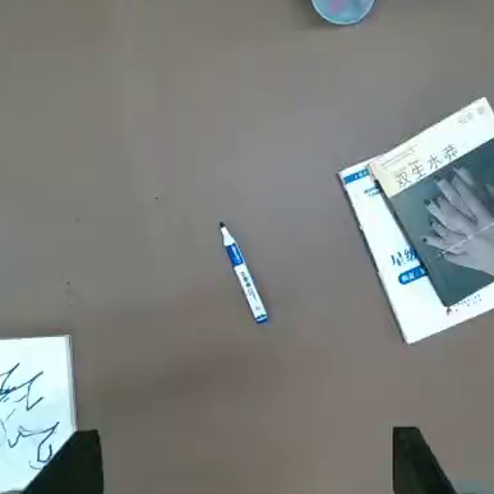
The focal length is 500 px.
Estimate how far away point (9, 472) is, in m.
0.63
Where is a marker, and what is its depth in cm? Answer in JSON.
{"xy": [235, 255], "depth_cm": 61.8}
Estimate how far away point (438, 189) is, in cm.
61.1
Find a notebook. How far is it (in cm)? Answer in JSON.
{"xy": [469, 211], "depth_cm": 61.4}
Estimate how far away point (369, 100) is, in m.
0.63
